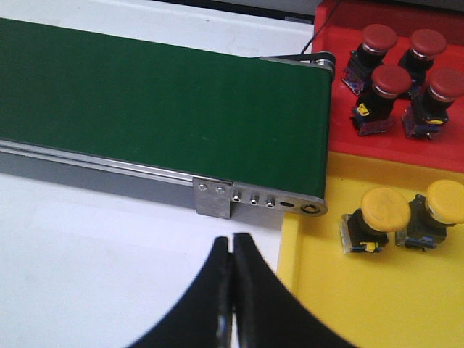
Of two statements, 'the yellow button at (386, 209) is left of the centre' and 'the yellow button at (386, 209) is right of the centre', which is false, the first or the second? The first
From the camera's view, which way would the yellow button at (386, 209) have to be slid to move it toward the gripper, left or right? Left
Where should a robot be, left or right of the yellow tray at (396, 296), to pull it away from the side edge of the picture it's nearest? Left
